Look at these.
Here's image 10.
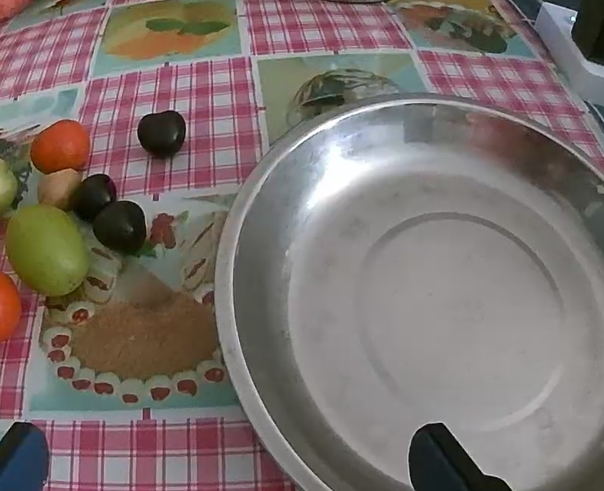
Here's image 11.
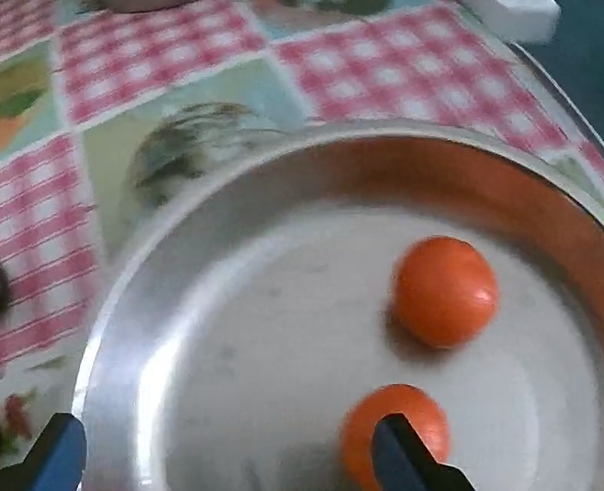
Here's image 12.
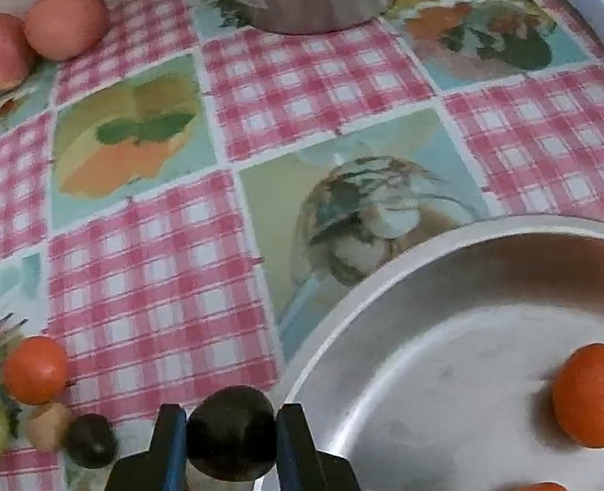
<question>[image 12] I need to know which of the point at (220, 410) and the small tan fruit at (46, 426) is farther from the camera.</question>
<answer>The small tan fruit at (46, 426).</answer>
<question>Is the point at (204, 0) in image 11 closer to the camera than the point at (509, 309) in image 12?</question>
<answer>No.</answer>
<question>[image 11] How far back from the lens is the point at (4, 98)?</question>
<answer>About 10.1 inches.</answer>
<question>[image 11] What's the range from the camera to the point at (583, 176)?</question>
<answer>About 8.2 inches.</answer>
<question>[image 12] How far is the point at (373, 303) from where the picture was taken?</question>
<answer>About 6.8 inches.</answer>
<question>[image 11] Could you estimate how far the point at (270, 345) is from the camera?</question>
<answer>About 7.0 inches.</answer>
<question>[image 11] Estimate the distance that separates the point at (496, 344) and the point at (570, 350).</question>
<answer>About 1.3 inches.</answer>
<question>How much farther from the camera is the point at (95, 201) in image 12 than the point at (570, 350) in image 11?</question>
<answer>3.8 inches.</answer>
